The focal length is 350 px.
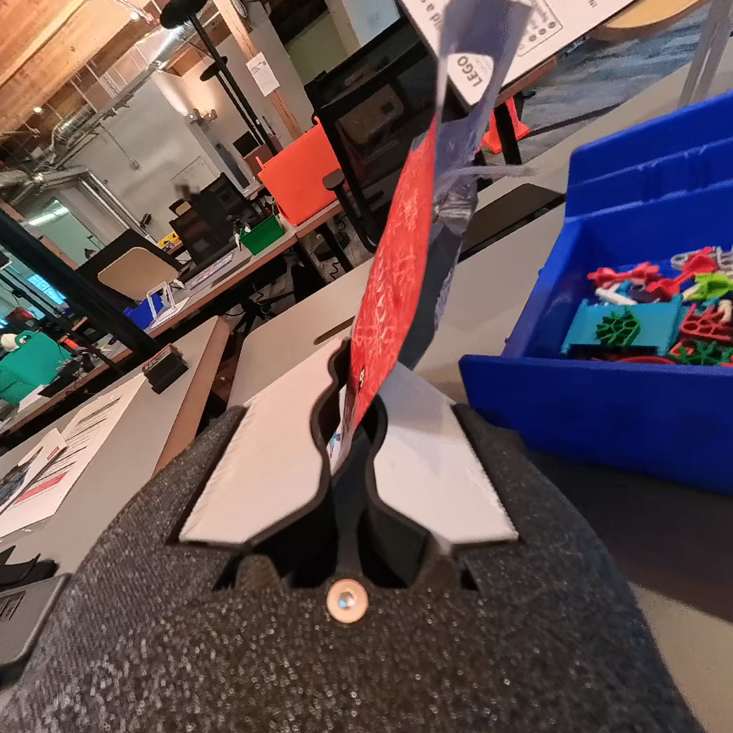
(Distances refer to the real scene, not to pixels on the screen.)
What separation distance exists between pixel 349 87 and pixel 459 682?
1.357 meters

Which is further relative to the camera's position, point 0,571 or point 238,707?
point 0,571

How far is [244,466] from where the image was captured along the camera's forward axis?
0.076 metres

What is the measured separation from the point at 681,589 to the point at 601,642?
0.168 metres

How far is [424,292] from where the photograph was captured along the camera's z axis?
0.136m

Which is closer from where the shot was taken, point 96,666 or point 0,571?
point 96,666

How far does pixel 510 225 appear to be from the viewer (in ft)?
1.521

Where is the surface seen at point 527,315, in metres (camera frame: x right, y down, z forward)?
(0.107, -0.034, 0.240)

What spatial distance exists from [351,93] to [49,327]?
16.819 ft

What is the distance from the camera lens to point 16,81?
483.4 centimetres

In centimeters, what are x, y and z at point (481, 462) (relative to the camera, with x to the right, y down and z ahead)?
(2.5, 2.1, 7.9)

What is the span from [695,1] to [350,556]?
0.413 m

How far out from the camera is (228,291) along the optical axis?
1.782 metres

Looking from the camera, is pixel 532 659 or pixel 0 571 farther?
pixel 0 571

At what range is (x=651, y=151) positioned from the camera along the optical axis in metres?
0.245

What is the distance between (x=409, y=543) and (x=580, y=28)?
1.086ft

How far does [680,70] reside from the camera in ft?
1.732

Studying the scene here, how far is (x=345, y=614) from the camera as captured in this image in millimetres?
50

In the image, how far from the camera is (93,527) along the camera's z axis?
0.330 metres

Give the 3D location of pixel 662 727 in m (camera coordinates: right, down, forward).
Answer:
(0.036, 0.044, 0.043)
